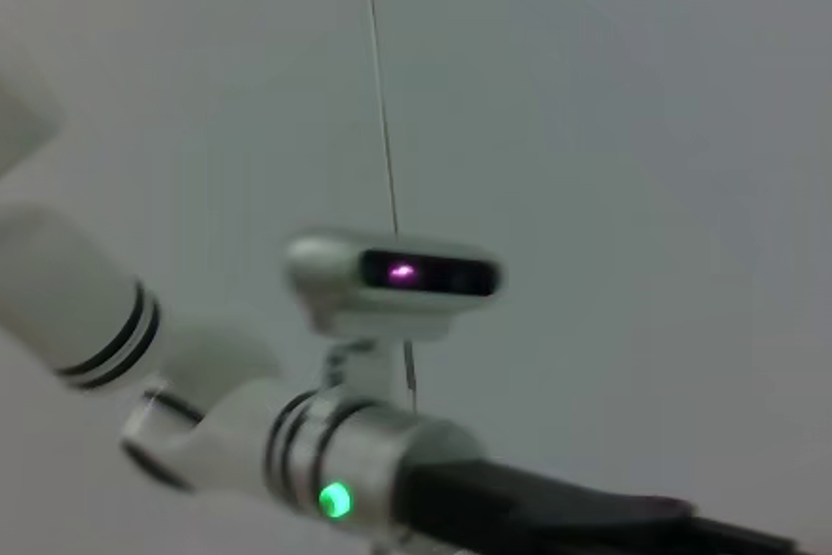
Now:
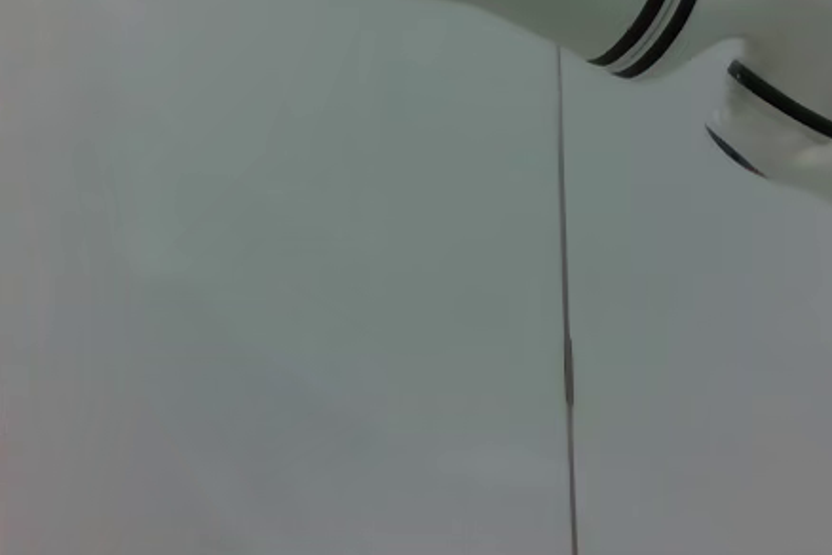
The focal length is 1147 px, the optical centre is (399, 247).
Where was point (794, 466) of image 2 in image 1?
[635, 435]
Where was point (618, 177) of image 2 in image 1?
[444, 165]
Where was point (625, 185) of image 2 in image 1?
[452, 172]
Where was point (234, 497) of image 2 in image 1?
[77, 516]
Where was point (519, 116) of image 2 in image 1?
[340, 110]
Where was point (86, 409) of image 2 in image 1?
out of view
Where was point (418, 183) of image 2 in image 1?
[243, 185]
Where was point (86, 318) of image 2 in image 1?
out of view
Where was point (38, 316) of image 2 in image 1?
out of view
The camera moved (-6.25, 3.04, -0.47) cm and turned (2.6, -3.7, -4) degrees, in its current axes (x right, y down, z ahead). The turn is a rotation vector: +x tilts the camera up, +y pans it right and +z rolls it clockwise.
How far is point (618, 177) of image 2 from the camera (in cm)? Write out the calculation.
Same point in image 1: (444, 165)
Lens distortion: small
With the camera's turn undone = (444, 165) rotated by (-2.6, 3.7, 4) degrees = (522, 223)
Disparity in x = 522 - 618 = -96 px
Pixels from centre = 522 - 399 = 123 px
Depth = (focal length · move right - pixels from centre · move ahead) / disparity = (1147 · (-6.25) - 123 · (-0.47)) / (-96) = (-7168.75 - (-57.81)) / (-96) = -7110.94 / (-96) = 74.1 cm
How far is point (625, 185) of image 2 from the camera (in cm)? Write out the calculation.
Same point in image 1: (452, 172)
Lens distortion: small
With the camera's turn undone = (452, 172) rotated by (-2.6, 3.7, 4) degrees = (530, 230)
Disparity in x = 530 - 625 = -95 px
Pixels from centre = 530 - 399 = 131 px
Depth = (focal length · move right - pixels from centre · move ahead) / disparity = (1147 · (-6.25) - 131 · (-0.47)) / (-95) = (-7168.75 - (-61.57)) / (-95) = -7107.18 / (-95) = 74.8 cm
